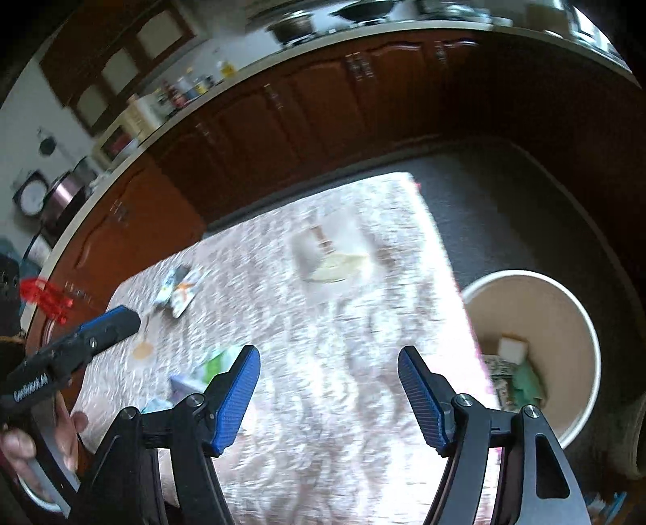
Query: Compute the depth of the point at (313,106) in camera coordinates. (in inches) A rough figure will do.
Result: 38 inches
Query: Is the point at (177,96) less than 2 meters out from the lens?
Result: yes
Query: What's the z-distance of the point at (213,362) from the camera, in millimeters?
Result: 254 millimeters
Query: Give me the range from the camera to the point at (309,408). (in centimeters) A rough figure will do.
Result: 21 centimeters
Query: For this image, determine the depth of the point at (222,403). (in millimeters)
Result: 75 millimeters
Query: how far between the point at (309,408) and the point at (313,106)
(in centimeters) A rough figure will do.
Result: 123 centimeters
